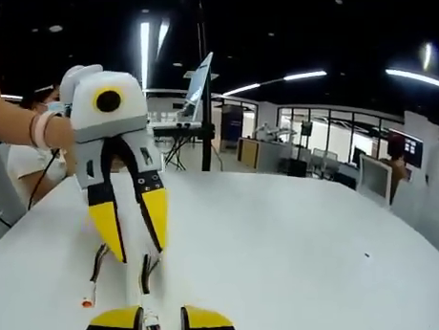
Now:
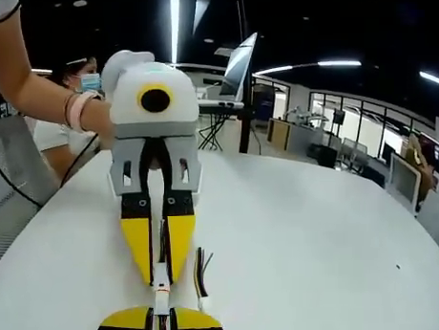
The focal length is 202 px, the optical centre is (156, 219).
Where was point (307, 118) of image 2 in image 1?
[276, 133]
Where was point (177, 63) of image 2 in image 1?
[147, 89]
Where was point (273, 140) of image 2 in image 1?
[242, 159]
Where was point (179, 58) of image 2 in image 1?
[149, 84]
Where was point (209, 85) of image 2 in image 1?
[178, 110]
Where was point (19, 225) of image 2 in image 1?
out of view
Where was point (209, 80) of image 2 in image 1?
[178, 105]
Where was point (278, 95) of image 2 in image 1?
[246, 114]
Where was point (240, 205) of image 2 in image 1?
[194, 216]
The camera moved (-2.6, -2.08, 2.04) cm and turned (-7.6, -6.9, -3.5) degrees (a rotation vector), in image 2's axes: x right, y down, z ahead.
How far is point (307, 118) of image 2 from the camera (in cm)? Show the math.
Match in image 1: (276, 133)
Lens distortion: too large to triangulate
Depth ≈ 348.7 cm
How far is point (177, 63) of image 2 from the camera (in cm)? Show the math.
Match in image 1: (147, 89)
Lens distortion: too large to triangulate
Depth ≈ 455.4 cm
